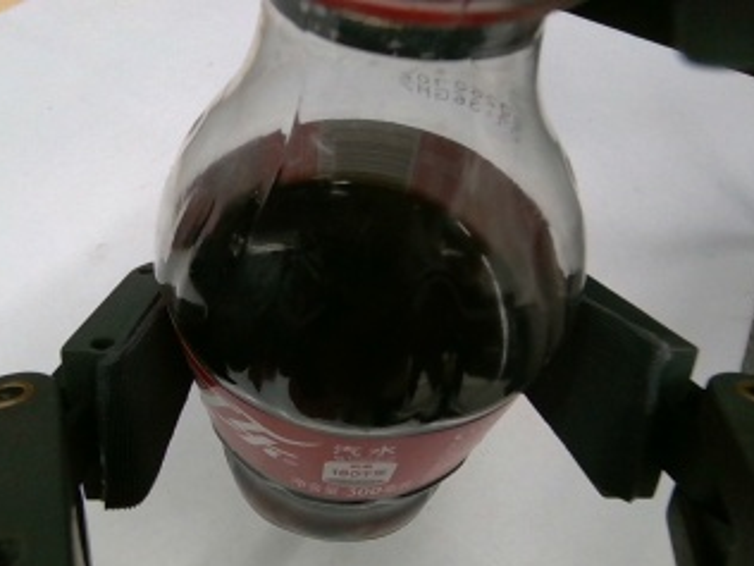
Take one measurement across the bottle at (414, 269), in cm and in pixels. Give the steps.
True span: about 6.7 cm
Edges: (158, 269), (581, 269)
Apparent span = 581 - 158 = 423 px
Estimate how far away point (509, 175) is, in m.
0.067
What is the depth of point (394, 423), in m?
0.073
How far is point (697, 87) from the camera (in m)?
0.362
